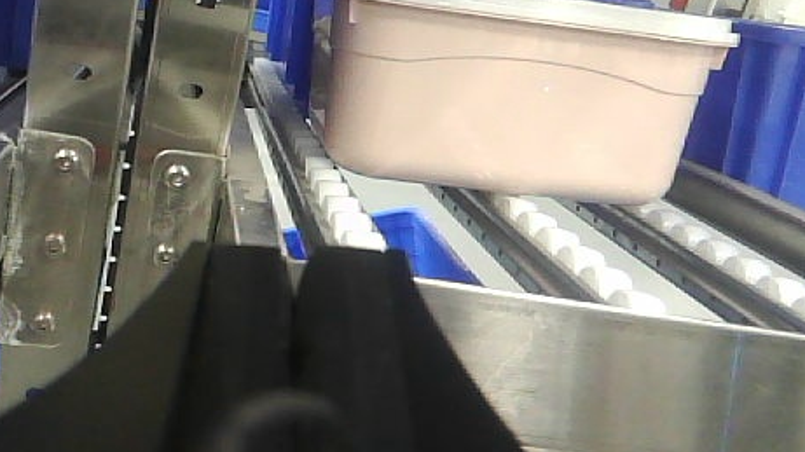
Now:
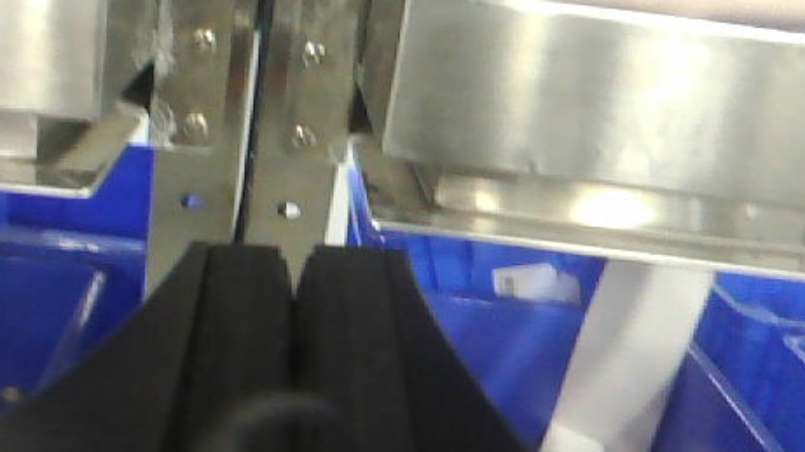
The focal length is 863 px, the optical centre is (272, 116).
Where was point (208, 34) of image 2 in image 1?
[59, 237]
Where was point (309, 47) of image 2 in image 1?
[160, 249]
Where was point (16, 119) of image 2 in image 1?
out of view
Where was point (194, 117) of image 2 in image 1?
[42, 316]
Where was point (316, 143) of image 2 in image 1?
hidden
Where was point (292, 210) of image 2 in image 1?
hidden
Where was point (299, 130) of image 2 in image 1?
hidden
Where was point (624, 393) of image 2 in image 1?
out of view
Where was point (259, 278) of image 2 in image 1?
on the gripper
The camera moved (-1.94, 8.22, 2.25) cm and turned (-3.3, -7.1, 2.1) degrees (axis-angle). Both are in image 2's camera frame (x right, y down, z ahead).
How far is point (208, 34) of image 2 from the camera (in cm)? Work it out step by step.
Same point in image 1: (59, 237)
Lens distortion: small
With the camera's turn undone = (59, 237) rotated by (3.3, 7.1, -2.1) degrees = (174, 190)
Parallax in y = 190 - 34 = 156 px
Pixels from centre = 190 - 116 = 74 px
Depth = (focal length * move down - pixels from centre * move ahead) / parallax = (863 * 8.22 - 74 * 2.25) / 156 = (7093.86 - 166.5) / 156 = 6927.36 / 156 = 44.4 cm
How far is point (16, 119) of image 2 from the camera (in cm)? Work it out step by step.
Same point in image 1: out of view, so can't triangulate
Depth by eye ~ 33.1 cm
